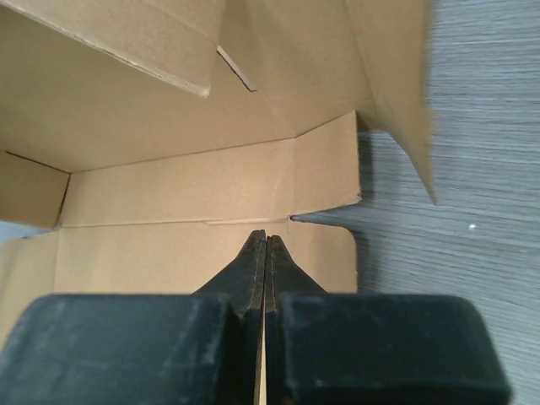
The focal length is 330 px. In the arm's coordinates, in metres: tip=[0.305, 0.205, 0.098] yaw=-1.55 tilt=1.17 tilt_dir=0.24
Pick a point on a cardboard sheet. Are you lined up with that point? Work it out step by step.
Cardboard sheet: pixel (32, 187)
Going straight down, the gripper lands at: (321, 256)
Offset right in the image ≈ -0.288 m
Offset up in the image ≈ 0.073 m
Image right, in the arm's axes = (cos(yaw), sin(yaw)) = (cos(-1.55), sin(-1.55)) = (0.021, -1.000)
Image up, in the arm's axes = (-sin(yaw), cos(yaw)) = (1.000, 0.021)
Move = offset right × image right + offset up × image up = -0.288 × (0.021, -1.000) + 0.073 × (1.000, 0.021) = (0.067, 0.290) m
Target = tip + move = (0.305, 0.205) + (0.067, 0.290) = (0.372, 0.495) m
Length of the move = √(0.067² + 0.290²) = 0.298 m
Lined up (within 0.02 m)? 0.298 ≥ 0.02, so no
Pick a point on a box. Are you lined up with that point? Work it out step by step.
Box: pixel (153, 164)
Going straight down, the gripper lands at: (321, 256)
Offset right in the image ≈ -0.156 m
Offset up in the image ≈ 0.087 m
Image right, in the arm's axes = (cos(yaw), sin(yaw)) = (cos(-1.55), sin(-1.55)) = (0.021, -1.000)
Image up, in the arm's axes = (-sin(yaw), cos(yaw)) = (1.000, 0.021)
Move = offset right × image right + offset up × image up = -0.156 × (0.021, -1.000) + 0.087 × (1.000, 0.021) = (0.084, 0.158) m
Target = tip + move = (0.305, 0.205) + (0.084, 0.158) = (0.389, 0.363) m
Length of the move = √(0.084² + 0.158²) = 0.179 m
Lined up (within 0.02 m)? 0.179 ≥ 0.02, so no
